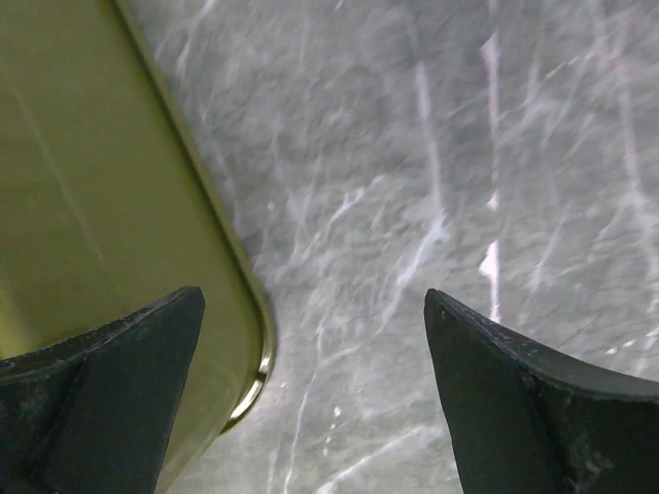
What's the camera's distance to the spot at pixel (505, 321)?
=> Approximately 24.6 cm.
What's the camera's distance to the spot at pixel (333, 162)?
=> Approximately 24.1 cm.
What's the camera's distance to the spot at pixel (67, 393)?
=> Approximately 6.6 cm.
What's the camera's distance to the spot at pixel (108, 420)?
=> Approximately 8.1 cm.
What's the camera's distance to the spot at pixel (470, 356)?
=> Approximately 10.8 cm.
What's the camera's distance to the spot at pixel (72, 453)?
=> Approximately 6.9 cm.
